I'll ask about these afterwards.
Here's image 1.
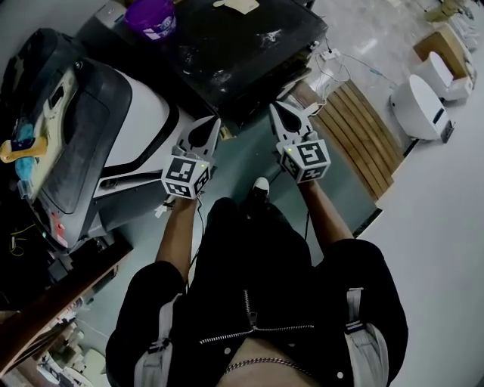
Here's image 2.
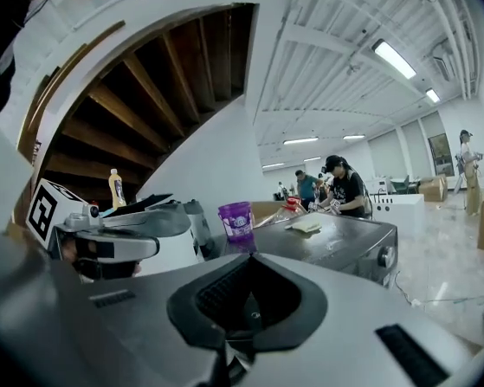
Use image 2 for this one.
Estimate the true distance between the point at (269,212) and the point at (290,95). Close to 2.14m.
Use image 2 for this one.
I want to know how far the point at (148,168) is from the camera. It's about 1.44m away.
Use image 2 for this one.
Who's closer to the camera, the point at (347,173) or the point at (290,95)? Should be the point at (347,173).
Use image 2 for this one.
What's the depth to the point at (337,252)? Its depth is about 0.29m.
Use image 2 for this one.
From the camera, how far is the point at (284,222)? Estimated at 0.72m.
